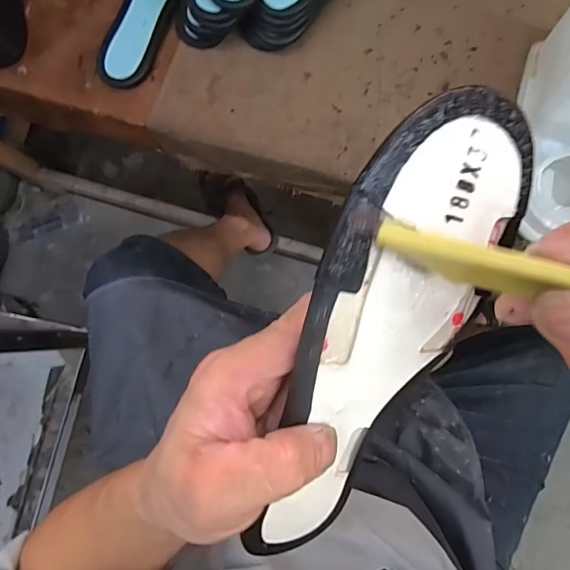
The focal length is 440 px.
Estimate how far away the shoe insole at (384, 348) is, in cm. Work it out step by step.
Endpoints: (496, 95), (249, 551)
Physical span ≈ 21.1 cm
Span in pixels = √((496 − 249)² + (551 − 95)²) = 519 px
Depth = focal length × physical span ÷ span in pixels = 440 × 21.1 ÷ 519 = 17.9 cm
